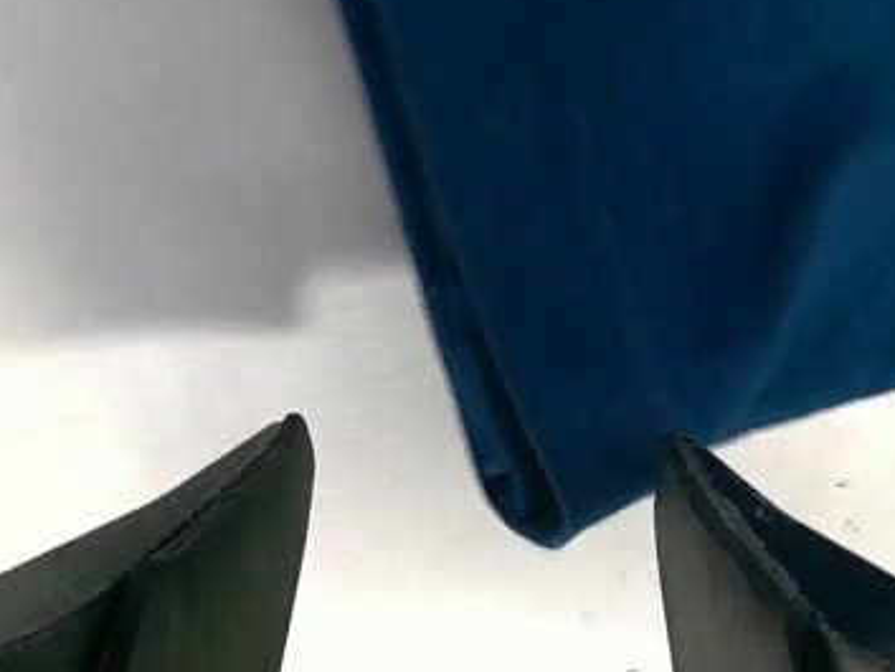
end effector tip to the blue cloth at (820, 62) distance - 7.9 cm
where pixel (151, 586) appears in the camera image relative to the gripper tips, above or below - below
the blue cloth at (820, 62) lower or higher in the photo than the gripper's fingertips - higher
